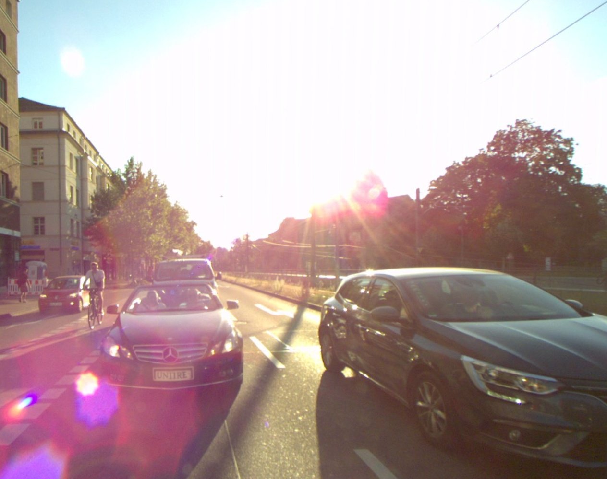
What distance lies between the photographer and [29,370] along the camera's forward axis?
6440 mm

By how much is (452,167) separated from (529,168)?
11.0 metres

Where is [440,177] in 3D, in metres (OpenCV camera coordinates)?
(19.00, -8.93, 75.44)

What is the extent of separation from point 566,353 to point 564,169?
65.9m

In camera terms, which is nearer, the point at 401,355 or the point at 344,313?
the point at 401,355

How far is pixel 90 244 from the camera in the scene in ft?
146

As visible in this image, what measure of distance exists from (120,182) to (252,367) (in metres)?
37.7

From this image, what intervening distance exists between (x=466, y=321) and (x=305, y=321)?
26.4 feet

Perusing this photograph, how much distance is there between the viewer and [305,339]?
10.1 metres

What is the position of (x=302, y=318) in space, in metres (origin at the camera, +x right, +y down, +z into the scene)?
(-0.18, 2.45, 13.76)

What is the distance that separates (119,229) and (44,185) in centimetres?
903

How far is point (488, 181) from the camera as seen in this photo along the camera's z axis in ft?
206

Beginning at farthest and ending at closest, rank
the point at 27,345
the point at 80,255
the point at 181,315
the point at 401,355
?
the point at 80,255 → the point at 27,345 → the point at 181,315 → the point at 401,355

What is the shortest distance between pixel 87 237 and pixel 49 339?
39076 mm

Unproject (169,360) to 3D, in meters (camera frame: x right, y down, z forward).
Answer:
(-1.49, 1.33, 4.53)

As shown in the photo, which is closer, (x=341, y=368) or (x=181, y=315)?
(x=341, y=368)

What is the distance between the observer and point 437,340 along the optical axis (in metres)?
4.17

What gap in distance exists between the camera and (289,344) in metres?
9.27

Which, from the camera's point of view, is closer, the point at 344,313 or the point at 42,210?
the point at 344,313

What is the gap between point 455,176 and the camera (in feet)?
236

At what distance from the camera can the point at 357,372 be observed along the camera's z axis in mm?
5230

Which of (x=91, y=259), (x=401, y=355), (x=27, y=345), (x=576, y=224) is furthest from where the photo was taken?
(x=576, y=224)

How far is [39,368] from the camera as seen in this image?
660 cm
